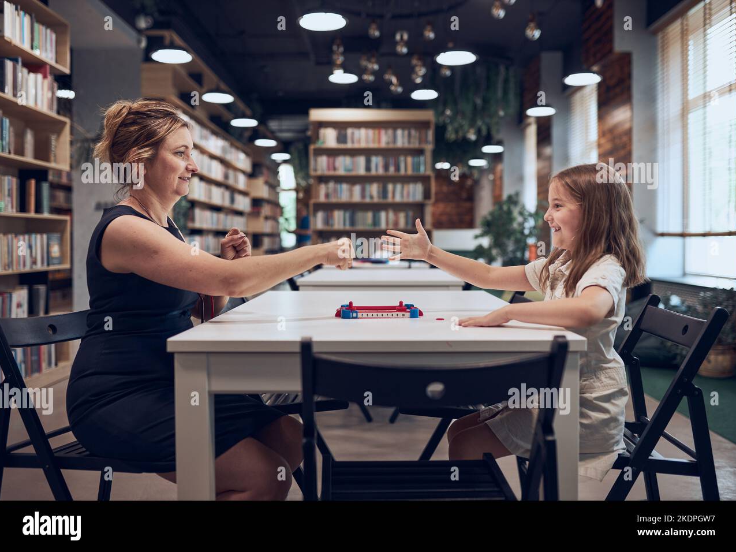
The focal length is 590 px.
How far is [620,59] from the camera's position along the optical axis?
251 inches

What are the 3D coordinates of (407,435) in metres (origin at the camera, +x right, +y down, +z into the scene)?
(0.20, 0.80, 3.00)

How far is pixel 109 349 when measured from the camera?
1.42 metres

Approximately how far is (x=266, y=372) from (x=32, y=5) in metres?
4.01

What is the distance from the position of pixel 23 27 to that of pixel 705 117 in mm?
5428

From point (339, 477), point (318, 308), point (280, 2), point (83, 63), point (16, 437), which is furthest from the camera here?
point (280, 2)

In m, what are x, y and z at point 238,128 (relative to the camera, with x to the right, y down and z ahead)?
(-2.15, -2.45, 9.85)

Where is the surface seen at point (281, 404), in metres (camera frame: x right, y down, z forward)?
(-0.28, 0.41, 1.89)

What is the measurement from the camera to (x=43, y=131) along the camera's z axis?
4.34m

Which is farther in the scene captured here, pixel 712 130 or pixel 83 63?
pixel 83 63

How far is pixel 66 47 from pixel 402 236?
3.71 metres

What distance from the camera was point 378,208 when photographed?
28.2 ft

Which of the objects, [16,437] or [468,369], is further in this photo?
[16,437]

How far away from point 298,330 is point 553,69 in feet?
29.3

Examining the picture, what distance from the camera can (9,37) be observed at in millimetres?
3622

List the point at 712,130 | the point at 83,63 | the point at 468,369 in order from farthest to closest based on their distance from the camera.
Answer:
the point at 83,63 > the point at 712,130 > the point at 468,369

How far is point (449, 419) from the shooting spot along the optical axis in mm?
1898

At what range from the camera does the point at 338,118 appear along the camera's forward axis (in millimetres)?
8329

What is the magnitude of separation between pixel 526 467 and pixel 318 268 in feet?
14.3

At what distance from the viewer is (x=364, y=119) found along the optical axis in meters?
8.30

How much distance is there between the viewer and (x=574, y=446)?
48.2 inches

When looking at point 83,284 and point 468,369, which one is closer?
point 468,369

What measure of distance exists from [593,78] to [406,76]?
5221 mm
